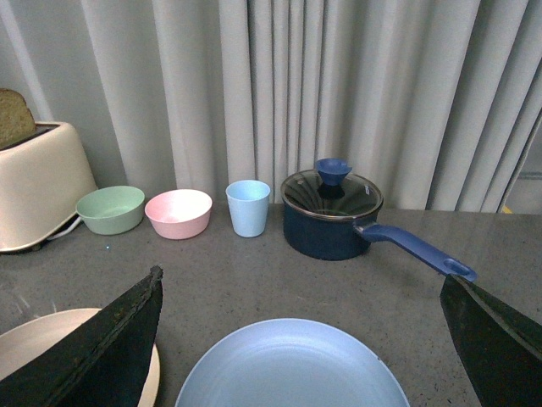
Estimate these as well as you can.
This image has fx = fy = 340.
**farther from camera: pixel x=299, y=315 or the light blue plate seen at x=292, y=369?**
Pixel x=299, y=315

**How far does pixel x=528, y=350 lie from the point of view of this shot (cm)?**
7.0 cm

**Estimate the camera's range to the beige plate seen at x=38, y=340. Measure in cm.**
38.1 cm

